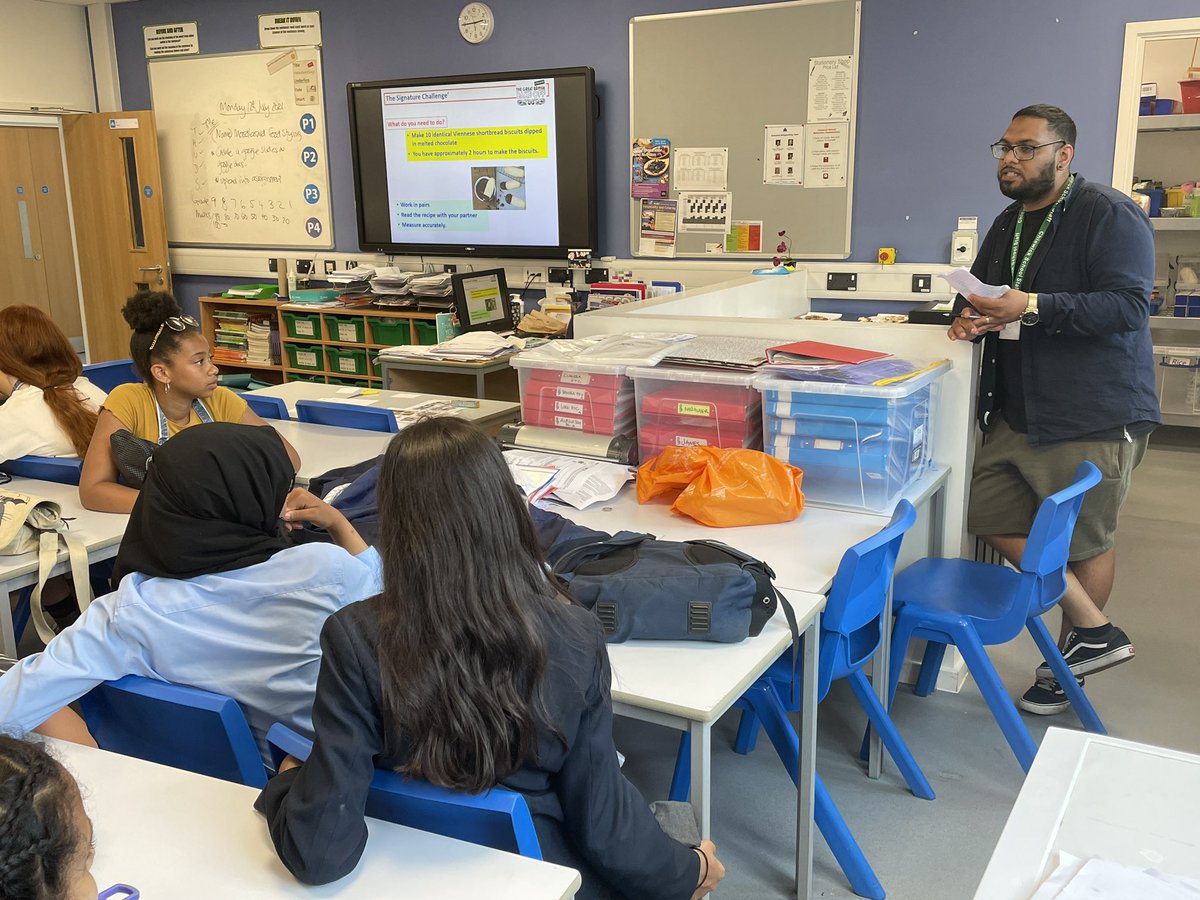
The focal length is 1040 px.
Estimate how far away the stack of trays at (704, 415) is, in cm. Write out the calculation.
Edges: (635, 415), (761, 415)
Physical span ≈ 33.5 cm
Apparent span = 761 - 635 = 126 px
Depth = focal length × physical span / apparent span = 1040 × 33.5 / 126 = 276.5 cm
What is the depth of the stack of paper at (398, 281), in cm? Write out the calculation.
Edges: (375, 270), (422, 272)
Physical span ≈ 26.3 cm
Apparent span = √((422 - 375)² + (272 - 270)²) = 47 px
Depth = focal length × physical span / apparent span = 1040 × 26.3 / 47 = 582.0 cm
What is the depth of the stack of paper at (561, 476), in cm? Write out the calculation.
Edges: (504, 455), (634, 473)
Physical span ≈ 33.6 cm
Apparent span = √((634 - 504)² + (473 - 455)²) = 131 px
Depth = focal length × physical span / apparent span = 1040 × 33.6 / 131 = 266.7 cm
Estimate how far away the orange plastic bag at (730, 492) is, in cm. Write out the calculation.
Edges: (635, 485), (804, 496)
Physical span ≈ 40.1 cm
Apparent span = √((804 - 635)² + (496 - 485)²) = 169 px
Depth = focal length × physical span / apparent span = 1040 × 40.1 / 169 = 246.8 cm
